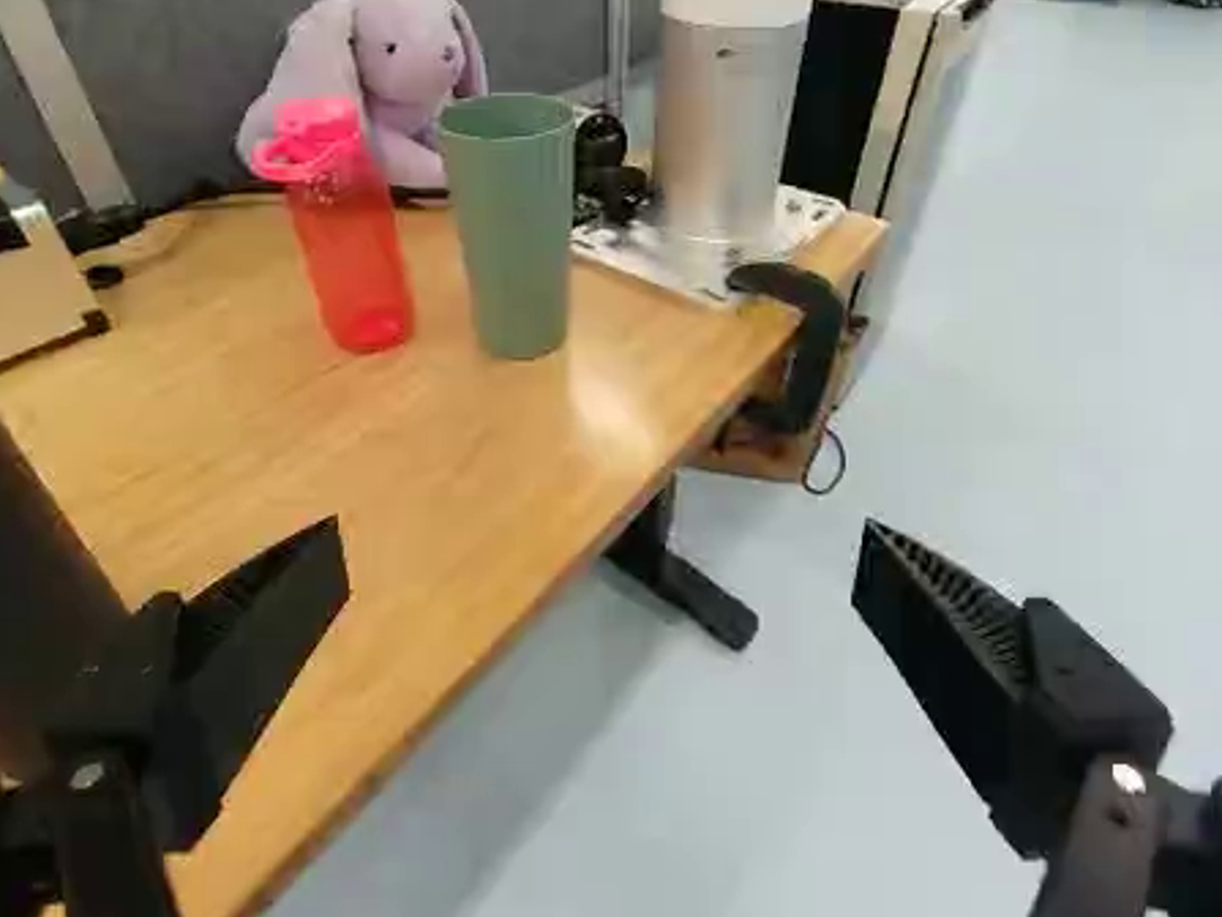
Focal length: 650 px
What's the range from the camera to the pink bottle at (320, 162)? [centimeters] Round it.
38 centimeters
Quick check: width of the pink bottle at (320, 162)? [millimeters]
61 millimeters
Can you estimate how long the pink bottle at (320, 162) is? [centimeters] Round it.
17 centimeters
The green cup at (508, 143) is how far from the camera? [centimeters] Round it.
37 centimeters
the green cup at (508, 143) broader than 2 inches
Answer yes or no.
Yes
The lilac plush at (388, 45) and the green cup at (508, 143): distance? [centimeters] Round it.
29 centimeters
